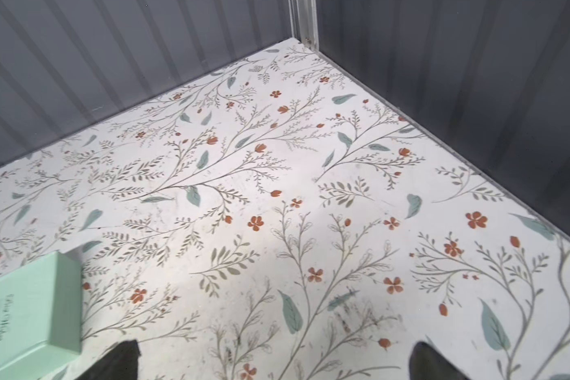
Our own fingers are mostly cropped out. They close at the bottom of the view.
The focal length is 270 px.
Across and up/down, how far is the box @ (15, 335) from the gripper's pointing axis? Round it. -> left 21 centimeters and down 10 centimeters
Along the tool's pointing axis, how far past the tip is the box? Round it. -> 8 centimeters
